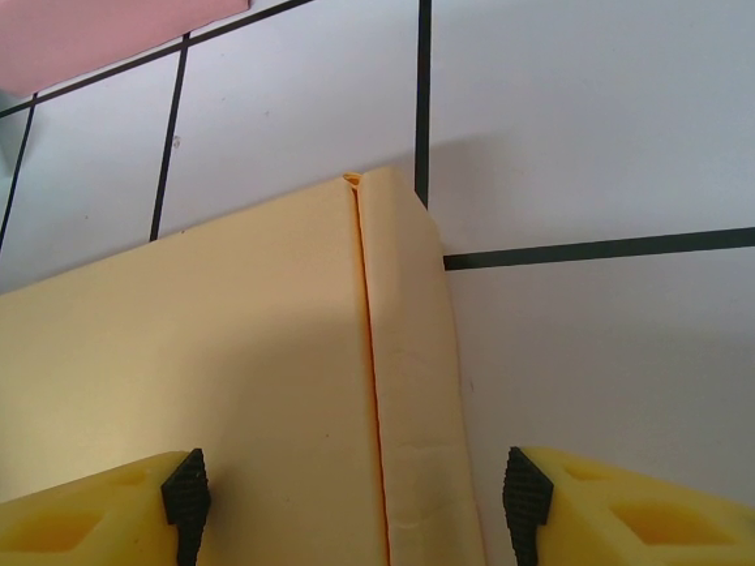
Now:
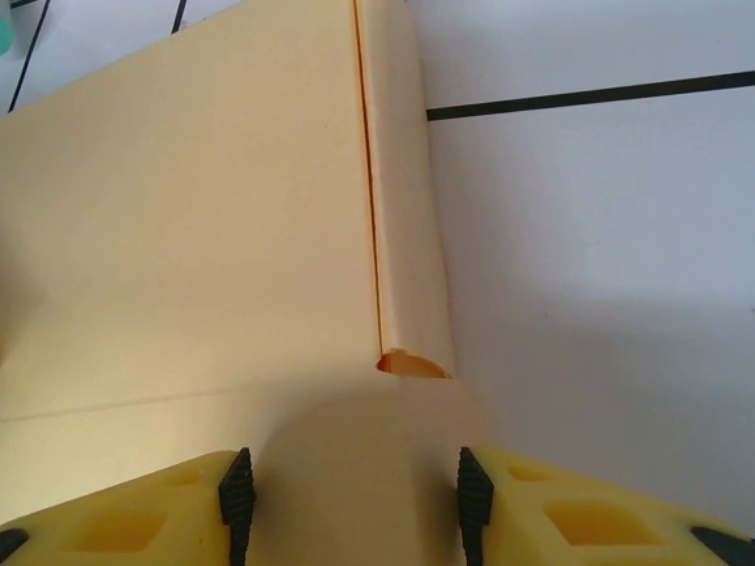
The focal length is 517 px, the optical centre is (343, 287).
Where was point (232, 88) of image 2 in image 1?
[249, 286]
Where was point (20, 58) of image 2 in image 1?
[7, 175]
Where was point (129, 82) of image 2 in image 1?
[123, 260]
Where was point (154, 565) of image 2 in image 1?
on the gripper
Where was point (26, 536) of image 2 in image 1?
on the gripper
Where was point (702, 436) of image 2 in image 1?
out of view
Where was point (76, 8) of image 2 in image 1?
[61, 119]
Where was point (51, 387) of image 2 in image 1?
out of view
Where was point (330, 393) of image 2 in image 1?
out of view
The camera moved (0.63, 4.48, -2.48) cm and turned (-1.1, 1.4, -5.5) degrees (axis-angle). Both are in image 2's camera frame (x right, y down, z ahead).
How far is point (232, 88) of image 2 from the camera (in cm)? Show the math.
In image 1: (249, 286)
Lens distortion: small
Without the rotation = (249, 286) rotated by (1.1, -1.4, 5.5) degrees = (237, 266)
Disparity in y = 266 − 88 = 178 px
Pixels from centre = 266 − 287 = -21 px
Depth = (focal length × move down − pixels from centre × move ahead) ÷ disparity = (517 × 4.48 − (-21) × (-2.48)) ÷ 178 = (2316.16 − 52.08) ÷ 178 = 2264.08 ÷ 178 = 12.7 cm
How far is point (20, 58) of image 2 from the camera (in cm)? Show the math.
In image 1: (7, 175)
Lens distortion: small
Without the rotation = (7, 175) rotated by (1.1, -1.4, 5.5) degrees = (0, 130)
Disparity in y = 130 − 58 = 72 px
Pixels from centre = 130 − 287 = -157 px
Depth = (focal length × move down − pixels from centre × move ahead) ÷ disparity = (517 × 4.48 − (-157) × (-2.48)) ÷ 72 = (2316.16 − 389.36) ÷ 72 = 1926.8 ÷ 72 = 26.8 cm
